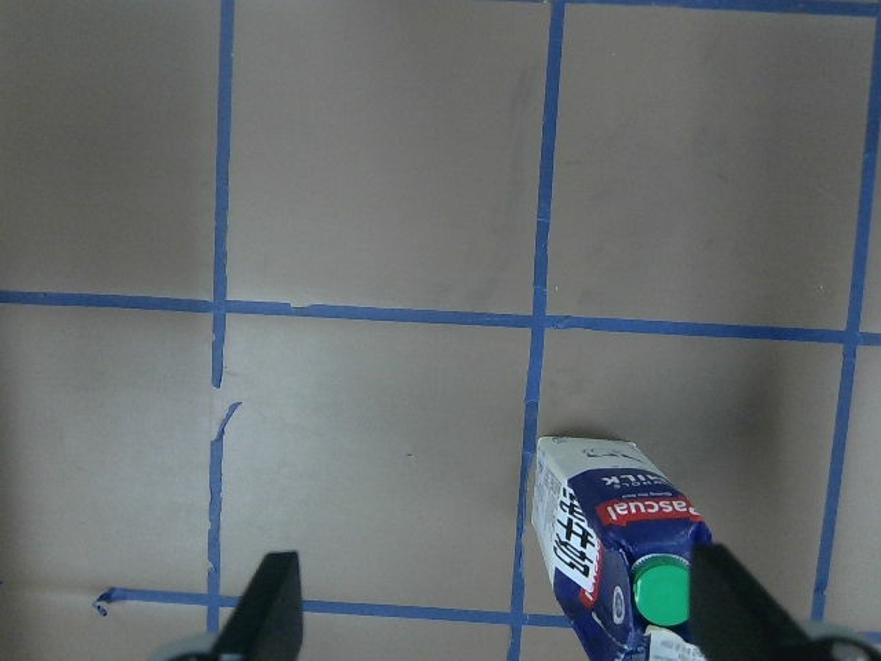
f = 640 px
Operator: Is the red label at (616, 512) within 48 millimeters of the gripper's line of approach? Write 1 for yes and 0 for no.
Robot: 0
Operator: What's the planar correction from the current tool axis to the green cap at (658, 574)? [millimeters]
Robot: 91 millimeters right, 72 millimeters down
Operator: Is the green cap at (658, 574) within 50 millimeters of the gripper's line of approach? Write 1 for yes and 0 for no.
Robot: 0
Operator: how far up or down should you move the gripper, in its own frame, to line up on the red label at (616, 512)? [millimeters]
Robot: 52 millimeters down
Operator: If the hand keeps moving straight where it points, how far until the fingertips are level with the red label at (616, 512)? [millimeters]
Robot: 166 millimeters
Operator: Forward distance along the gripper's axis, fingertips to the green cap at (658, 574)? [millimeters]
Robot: 140 millimeters
